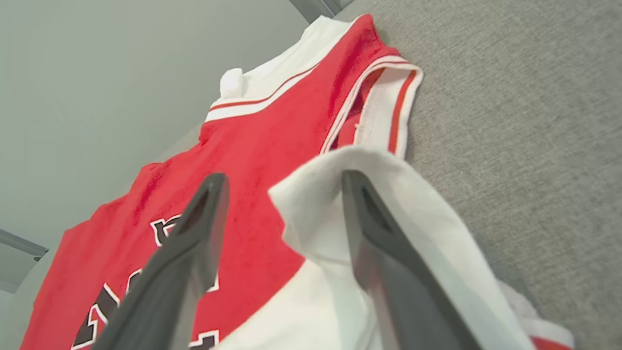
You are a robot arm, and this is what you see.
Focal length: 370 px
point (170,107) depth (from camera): 0.70 m
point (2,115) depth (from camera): 0.67 m
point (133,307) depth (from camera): 0.07 m
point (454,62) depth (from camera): 0.18 m
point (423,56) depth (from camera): 0.20 m
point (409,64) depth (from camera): 0.19 m
